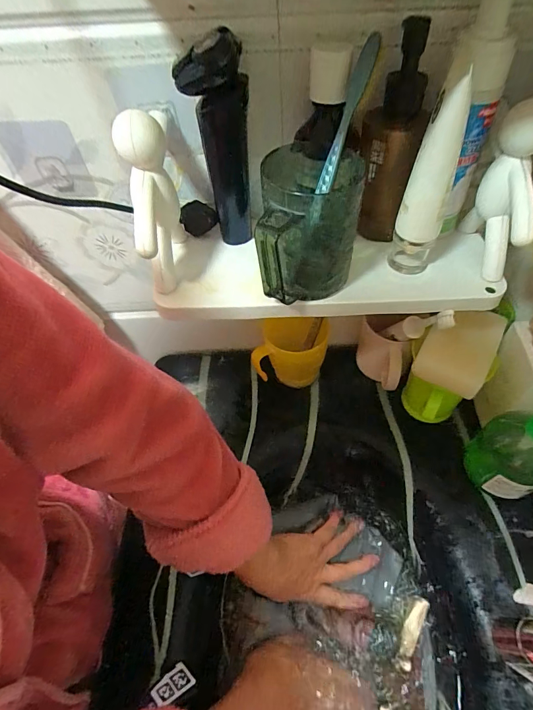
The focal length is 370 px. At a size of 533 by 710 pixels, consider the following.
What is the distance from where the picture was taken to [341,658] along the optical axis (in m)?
0.389

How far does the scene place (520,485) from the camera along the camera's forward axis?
374 millimetres

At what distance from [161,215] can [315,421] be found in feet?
1.125

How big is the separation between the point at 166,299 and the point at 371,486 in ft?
1.186

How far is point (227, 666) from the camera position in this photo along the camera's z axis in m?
0.390

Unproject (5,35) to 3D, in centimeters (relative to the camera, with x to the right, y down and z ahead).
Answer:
(-19.4, -23.8, 30.5)

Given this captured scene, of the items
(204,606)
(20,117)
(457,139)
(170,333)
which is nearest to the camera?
(457,139)

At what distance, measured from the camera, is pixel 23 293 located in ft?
0.718

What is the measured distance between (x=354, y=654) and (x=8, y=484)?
0.401 metres

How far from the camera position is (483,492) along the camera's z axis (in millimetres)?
421

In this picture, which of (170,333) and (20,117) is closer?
(20,117)

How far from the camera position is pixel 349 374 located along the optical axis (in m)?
0.551

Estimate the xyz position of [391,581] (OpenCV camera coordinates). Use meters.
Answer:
(0.152, 0.275, 0.420)

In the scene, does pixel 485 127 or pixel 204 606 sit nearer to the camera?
pixel 485 127

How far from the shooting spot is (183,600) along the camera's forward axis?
44.9 cm

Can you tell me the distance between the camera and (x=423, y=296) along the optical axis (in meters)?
0.325

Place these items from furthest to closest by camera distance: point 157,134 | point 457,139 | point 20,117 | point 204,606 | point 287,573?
point 204,606 → point 287,573 → point 20,117 → point 157,134 → point 457,139

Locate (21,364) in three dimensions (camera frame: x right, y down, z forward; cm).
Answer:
(-13.6, 0.6, 21.6)

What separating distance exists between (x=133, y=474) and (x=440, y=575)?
1.193 ft

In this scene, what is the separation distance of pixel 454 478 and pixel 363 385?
0.572 ft

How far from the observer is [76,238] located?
443 millimetres

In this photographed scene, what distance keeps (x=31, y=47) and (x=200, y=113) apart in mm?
137

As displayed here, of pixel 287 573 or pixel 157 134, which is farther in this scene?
pixel 287 573
